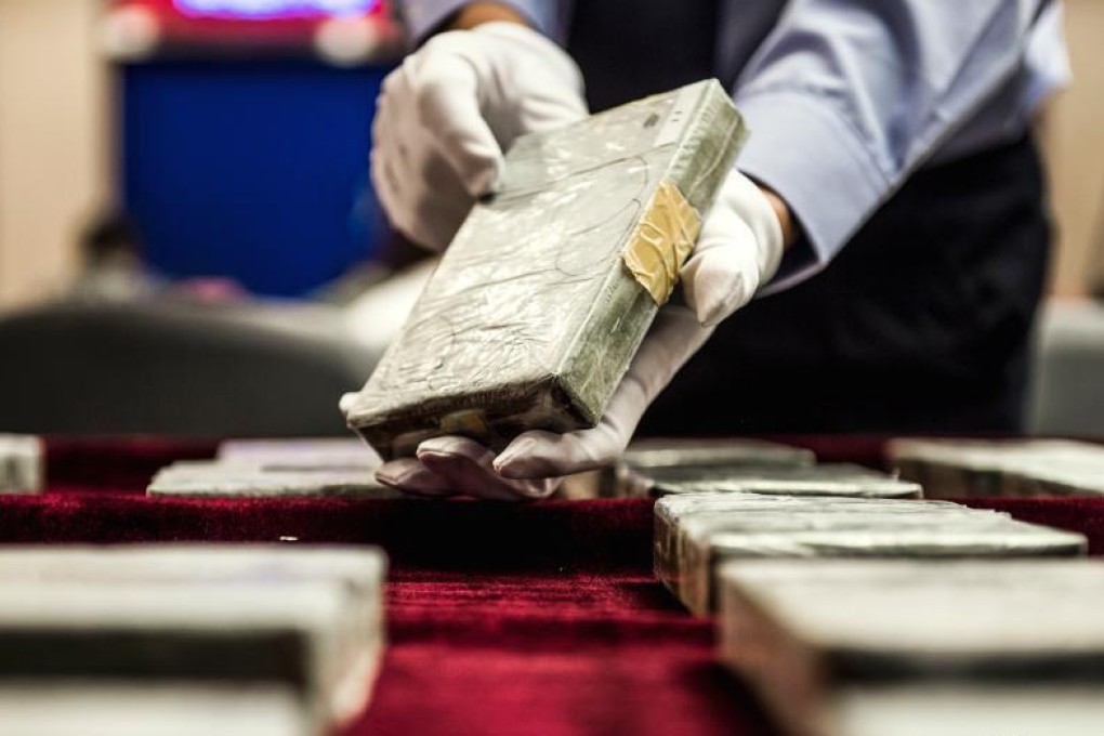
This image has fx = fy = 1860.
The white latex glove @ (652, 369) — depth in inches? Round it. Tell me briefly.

About 33 in from the camera.

